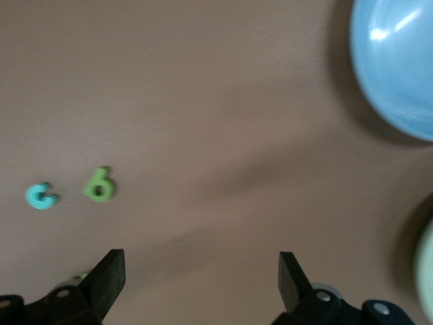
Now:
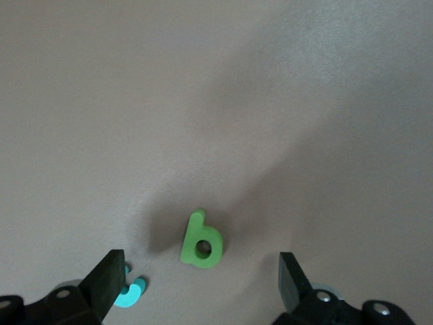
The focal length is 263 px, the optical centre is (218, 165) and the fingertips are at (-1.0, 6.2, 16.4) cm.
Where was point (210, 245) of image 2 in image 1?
[104, 190]
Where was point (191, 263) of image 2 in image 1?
[88, 196]
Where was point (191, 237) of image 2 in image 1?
[92, 181]
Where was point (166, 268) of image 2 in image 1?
[73, 194]
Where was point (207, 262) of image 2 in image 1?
[100, 198]
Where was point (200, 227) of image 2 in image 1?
[100, 178]
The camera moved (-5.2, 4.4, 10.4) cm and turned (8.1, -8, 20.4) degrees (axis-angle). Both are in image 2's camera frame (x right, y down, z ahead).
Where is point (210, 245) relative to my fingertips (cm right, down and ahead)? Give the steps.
In image 1: (104, 190)
Lens distortion: small
With the camera's turn undone = (104, 190) rotated by (-8.1, 8, -20.4) degrees = (164, 257)
Parallax in x = 164 - 210 = -46 px
Pixels from centre = 164 - 218 = -54 px
Depth = (focal length * move right - pixels from centre * move ahead) / parallax = (263 * (-5.2) - (-54) * 10.4) / (-46) = (-1367.6 - (-561.6)) / (-46) = -806 / (-46) = 17.5 cm
Right of the camera = (x - centre x) * depth / focal length = (210 - 218) * 17.5 / 263 = -0.5 cm
Down from the camera = (y - centre y) * depth / focal length = (245 - 165) * 17.5 / 263 = 5.3 cm
Offset = (right, down, depth) - fingertips = (-0.5, 5.3, 17.5) - (-1.0, 6.2, 16.4) = (0.5, -0.9, 1.1) cm
Is that point where the fingertips would close? maybe
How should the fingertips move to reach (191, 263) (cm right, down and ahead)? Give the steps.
In image 1: (88, 196)
Lens distortion: small
With the camera's turn undone = (88, 196) rotated by (-8.1, 8, -20.4) degrees = (151, 268)
Parallax in x = 151 - 191 = -40 px
Pixels from centre = 151 - 218 = -67 px
Depth = (focal length * move right - pixels from centre * move ahead) / parallax = (263 * (-5.2) - (-67) * 10.4) / (-40) = (-1367.6 - (-696.8)) / (-40) = -670.8 / (-40) = 16.8 cm
Right of the camera = (x - centre x) * depth / focal length = (191 - 218) * 16.8 / 263 = -1.7 cm
Down from the camera = (y - centre y) * depth / focal length = (263 - 165) * 16.8 / 263 = 6.3 cm
Offset = (right, down, depth) - fingertips = (-1.7, 6.3, 16.8) - (-1.0, 6.2, 16.4) = (-0.7, 0.1, 0.4) cm
Is that point where the fingertips would close? yes
